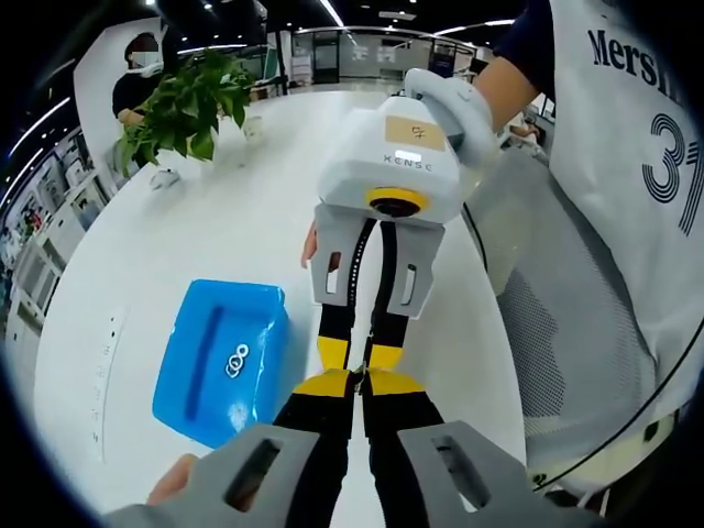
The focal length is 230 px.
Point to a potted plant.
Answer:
[187,111]

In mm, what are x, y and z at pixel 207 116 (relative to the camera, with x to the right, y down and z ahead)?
(-321, -322, 347)

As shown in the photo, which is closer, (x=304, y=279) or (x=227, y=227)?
(x=304, y=279)

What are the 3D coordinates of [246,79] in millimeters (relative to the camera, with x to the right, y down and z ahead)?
(-259, -442, 374)

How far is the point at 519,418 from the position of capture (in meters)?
0.17

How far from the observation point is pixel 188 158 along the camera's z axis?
1.956 ft

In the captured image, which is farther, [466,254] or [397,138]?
[466,254]

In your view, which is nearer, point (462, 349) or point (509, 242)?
point (462, 349)

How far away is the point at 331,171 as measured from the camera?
9.2 cm

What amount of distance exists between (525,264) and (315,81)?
21.688 ft

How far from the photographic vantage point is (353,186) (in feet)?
0.31

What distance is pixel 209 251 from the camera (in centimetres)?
32.0

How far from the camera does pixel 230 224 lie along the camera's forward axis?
14.14 inches

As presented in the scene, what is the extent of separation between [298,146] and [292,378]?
0.57 meters

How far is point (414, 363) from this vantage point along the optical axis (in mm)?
222

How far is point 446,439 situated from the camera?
0.05 m

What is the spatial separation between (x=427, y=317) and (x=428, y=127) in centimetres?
21.8

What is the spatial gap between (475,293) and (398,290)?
7.37 inches
